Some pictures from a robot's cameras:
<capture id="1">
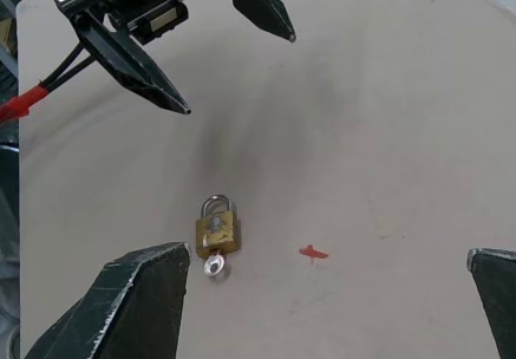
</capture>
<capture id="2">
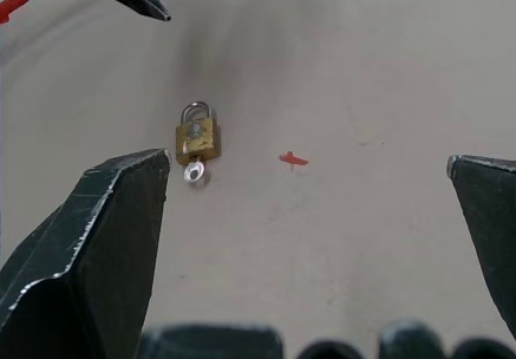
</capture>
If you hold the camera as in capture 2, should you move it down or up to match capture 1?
up
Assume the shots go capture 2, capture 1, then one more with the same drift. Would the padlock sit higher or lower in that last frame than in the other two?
lower
